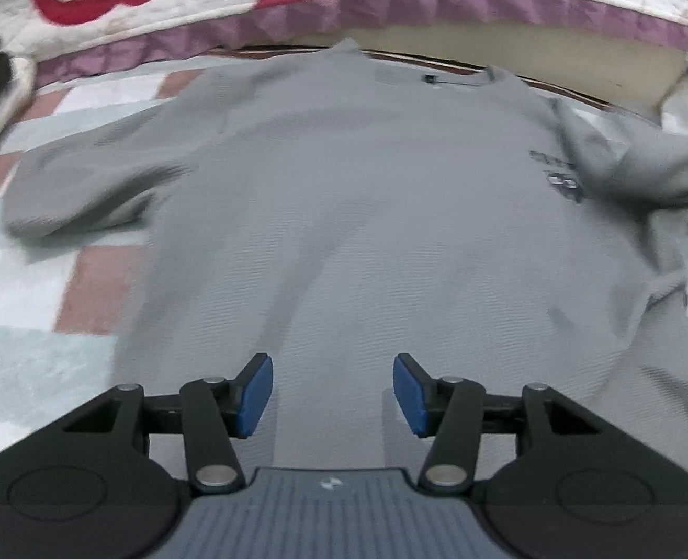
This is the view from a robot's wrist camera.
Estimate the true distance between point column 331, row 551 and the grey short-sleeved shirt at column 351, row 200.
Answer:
9.4 inches
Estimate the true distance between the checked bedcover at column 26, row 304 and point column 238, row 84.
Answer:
10.5 inches
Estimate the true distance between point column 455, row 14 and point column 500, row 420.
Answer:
18.1 inches
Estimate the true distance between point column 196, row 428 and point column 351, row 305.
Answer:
6.0 inches
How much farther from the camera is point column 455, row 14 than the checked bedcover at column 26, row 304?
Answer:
6.7 inches
